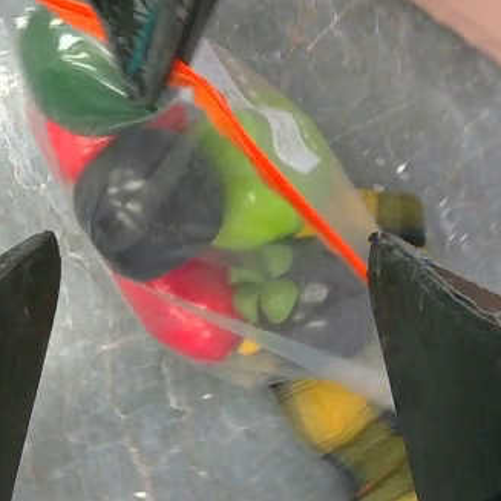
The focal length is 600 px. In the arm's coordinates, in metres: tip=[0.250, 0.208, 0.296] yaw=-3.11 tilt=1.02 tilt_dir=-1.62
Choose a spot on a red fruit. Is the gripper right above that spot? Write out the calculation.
Red fruit: pixel (196, 282)
Spot straight below the gripper: (178, 243)
Gap right in the picture: about 0.010 m
Gap up in the picture: about -0.017 m
Picture right, in the arm's axes = (cos(yaw), sin(yaw)) = (cos(-3.11), sin(-3.11)) = (-1.000, -0.032)
Picture up, in the arm's axes = (-sin(yaw), cos(yaw)) = (0.032, -1.000)
Move = gap right * picture right + gap up * picture up = 0.010 * (-1.000, -0.032) + (-0.017) * (0.032, -1.000) = (-0.011, 0.017) m
New position = tip + move = (0.250, 0.208) + (-0.011, 0.017) = (0.239, 0.225) m
Length of the move = sqrt((-0.011)^2 + 0.017^2) = 0.02025 m
Lined up (within 0.02 m)? 0.02025 >= 0.02, so no
